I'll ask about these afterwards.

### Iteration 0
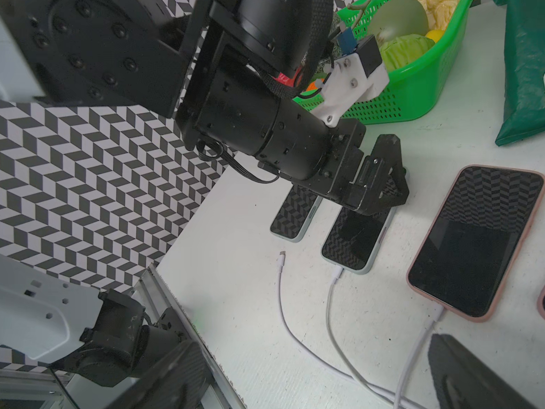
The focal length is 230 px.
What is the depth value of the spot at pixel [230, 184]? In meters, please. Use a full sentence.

The camera sees the spot at pixel [230, 184] at a depth of 0.584 m.

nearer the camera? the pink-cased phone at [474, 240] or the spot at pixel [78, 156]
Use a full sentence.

Looking at the pink-cased phone at [474, 240] and the spot at pixel [78, 156], the camera sits closer to the pink-cased phone at [474, 240].

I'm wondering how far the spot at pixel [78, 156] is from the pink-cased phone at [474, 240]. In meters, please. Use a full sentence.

The real-world distance between the pink-cased phone at [474, 240] and the spot at pixel [78, 156] is approximately 0.666 m.

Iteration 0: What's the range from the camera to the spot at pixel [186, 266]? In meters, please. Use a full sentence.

The spot at pixel [186, 266] has a depth from the camera of 0.510 m.


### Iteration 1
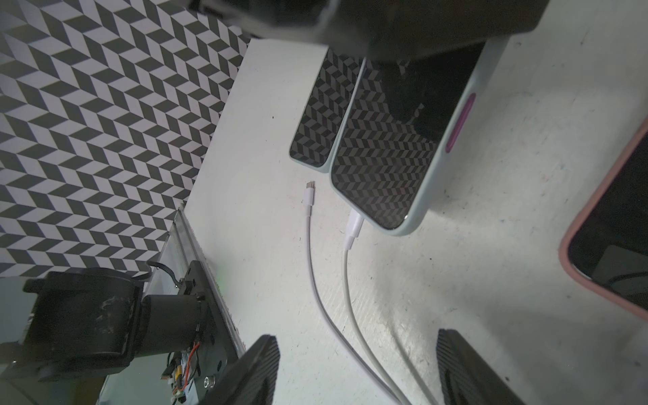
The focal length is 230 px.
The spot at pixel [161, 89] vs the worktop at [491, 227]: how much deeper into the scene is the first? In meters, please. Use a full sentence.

The difference in camera distance, the spot at pixel [161, 89] minus the worktop at [491, 227], is 0.288 m.

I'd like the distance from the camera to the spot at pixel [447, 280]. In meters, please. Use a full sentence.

Measured from the camera, the spot at pixel [447, 280] is 0.133 m away.

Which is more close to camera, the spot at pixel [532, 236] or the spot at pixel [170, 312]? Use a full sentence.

Of the spot at pixel [532, 236] and the spot at pixel [170, 312], the lower depth value goes to the spot at pixel [532, 236].

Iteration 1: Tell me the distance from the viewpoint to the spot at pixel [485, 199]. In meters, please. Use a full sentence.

From where the picture was taken, the spot at pixel [485, 199] is about 0.129 m away.

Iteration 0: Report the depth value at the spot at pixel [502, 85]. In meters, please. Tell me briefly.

The spot at pixel [502, 85] sits 0.273 m from the camera.

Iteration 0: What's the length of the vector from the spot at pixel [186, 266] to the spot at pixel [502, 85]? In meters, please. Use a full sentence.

Measured point to point, the spot at pixel [186, 266] and the spot at pixel [502, 85] are 0.589 m apart.

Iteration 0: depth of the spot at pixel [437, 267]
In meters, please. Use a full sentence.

Relative to the camera, the spot at pixel [437, 267] sits at a depth of 0.214 m.

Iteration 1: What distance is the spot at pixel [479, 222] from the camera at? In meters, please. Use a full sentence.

The spot at pixel [479, 222] appears at a camera distance of 0.129 m.

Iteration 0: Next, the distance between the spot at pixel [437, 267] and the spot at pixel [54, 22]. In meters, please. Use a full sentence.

The vector from the spot at pixel [437, 267] to the spot at pixel [54, 22] has a length of 0.309 m.

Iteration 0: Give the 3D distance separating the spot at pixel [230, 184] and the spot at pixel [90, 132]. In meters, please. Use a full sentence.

From the spot at pixel [230, 184] to the spot at pixel [90, 132] it is 0.292 m.

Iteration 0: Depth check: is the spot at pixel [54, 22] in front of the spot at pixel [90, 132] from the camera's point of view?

yes

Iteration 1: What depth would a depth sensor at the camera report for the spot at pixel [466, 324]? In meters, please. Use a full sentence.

Relative to the camera, the spot at pixel [466, 324] sits at a depth of 0.123 m.

